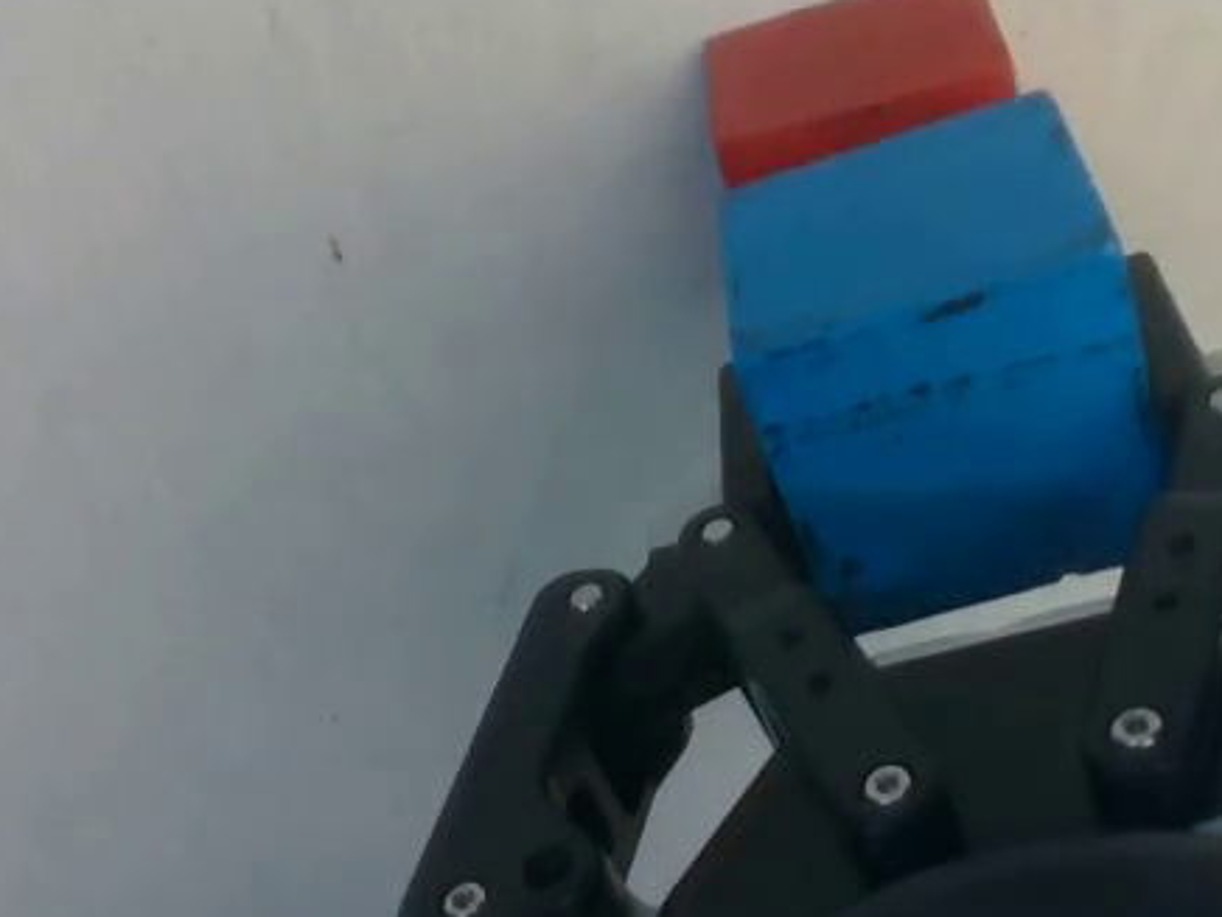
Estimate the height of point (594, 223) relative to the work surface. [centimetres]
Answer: 0.0 centimetres.
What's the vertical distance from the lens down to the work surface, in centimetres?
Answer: 30.7 centimetres.
